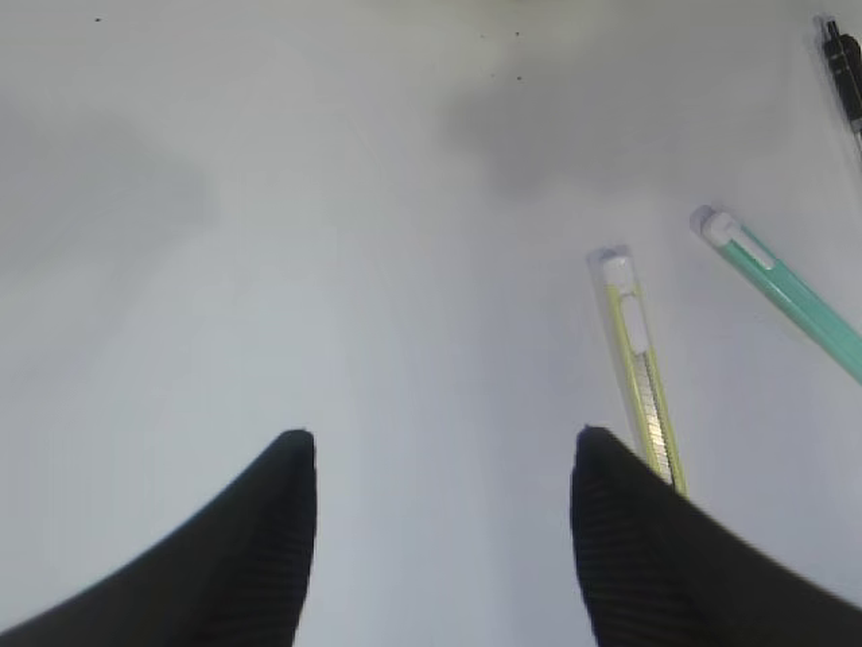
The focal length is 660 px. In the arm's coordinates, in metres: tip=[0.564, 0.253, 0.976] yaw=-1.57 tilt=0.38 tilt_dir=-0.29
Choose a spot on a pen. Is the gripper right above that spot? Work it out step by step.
Pen: pixel (845, 61)
Where the gripper would land: (390, 364)
Gap right in the image ≈ 0.227 m
Gap up in the image ≈ 0.153 m
Image right, in the arm's axes = (cos(yaw), sin(yaw)) = (cos(-1.57), sin(-1.57)) = (0.001, -1.000)
Image up, in the arm's axes = (-sin(yaw), cos(yaw)) = (1.000, 0.001)
Move = gap right × image right + gap up × image up = 0.227 × (0.001, -1.000) + 0.153 × (1.000, 0.001) = (0.153, -0.227) m
New position = tip + move = (0.564, 0.253) + (0.153, -0.227) = (0.717, 0.026) m
Distance to move = √(0.153² + (-0.227)²) = 0.274 m
Lined up (within 0.02 m)? 0.274 ≥ 0.02, so no
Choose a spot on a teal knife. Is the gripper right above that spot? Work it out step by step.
Teal knife: pixel (788, 289)
Where the gripper would land: (390, 364)
Gap right in the image ≈ 0.197 m
Gap up in the image ≈ 0.038 m
Image right, in the arm's axes = (cos(yaw), sin(yaw)) = (cos(-1.57), sin(-1.57)) = (0.001, -1.000)
Image up, in the arm's axes = (-sin(yaw), cos(yaw)) = (1.000, 0.001)
Move = gap right × image right + gap up × image up = 0.197 × (0.001, -1.000) + 0.038 × (1.000, 0.001) = (0.038, -0.197) m
New position = tip + move = (0.564, 0.253) + (0.038, -0.197) = (0.602, 0.056) m
Distance to move = √(0.038² + (-0.197)²) = 0.201 m
Lined up (within 0.02 m)? 0.201 ≥ 0.02, so no
